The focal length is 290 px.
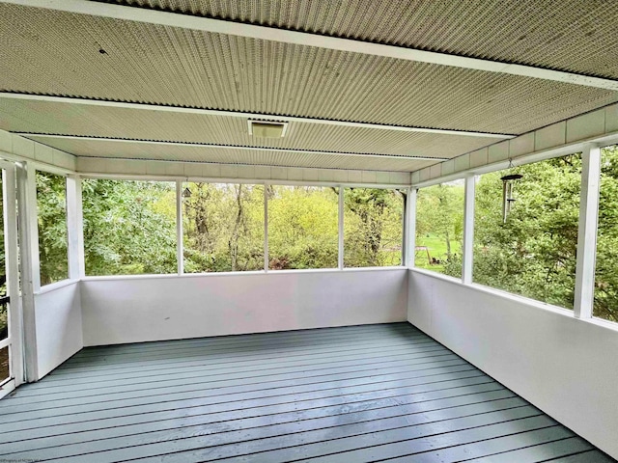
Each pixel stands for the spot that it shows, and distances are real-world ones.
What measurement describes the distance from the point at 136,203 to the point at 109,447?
286 centimetres

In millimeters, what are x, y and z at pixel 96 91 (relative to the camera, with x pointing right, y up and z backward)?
(-1278, 843, -1752)

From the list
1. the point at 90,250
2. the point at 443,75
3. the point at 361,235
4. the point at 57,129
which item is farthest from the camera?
the point at 361,235

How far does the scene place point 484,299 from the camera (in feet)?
10.2

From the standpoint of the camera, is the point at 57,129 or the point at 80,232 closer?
the point at 57,129

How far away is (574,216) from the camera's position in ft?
8.11

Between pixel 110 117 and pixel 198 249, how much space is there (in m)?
2.25

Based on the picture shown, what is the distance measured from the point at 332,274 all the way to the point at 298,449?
2.55 metres

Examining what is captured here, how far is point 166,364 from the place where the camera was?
3230 mm

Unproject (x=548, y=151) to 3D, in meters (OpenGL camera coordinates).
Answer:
(2.01, 0.67, -2.45)

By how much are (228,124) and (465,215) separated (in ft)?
9.19

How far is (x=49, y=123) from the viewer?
7.69 feet

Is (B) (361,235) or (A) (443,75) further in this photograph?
(B) (361,235)

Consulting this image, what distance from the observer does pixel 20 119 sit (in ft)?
7.32

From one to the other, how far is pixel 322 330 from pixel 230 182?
8.16 ft

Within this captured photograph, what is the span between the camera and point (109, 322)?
3.71m

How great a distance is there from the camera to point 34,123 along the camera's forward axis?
2.34 metres

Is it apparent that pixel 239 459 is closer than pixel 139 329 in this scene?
Yes

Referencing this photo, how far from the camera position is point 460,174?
3.45 m

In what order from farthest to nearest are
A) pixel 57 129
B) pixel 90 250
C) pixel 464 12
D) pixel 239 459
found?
pixel 90 250
pixel 57 129
pixel 239 459
pixel 464 12

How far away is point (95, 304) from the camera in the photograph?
3660 mm

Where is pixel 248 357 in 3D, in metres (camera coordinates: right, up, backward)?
(-0.70, -1.47, -3.40)

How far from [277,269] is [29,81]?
3233mm
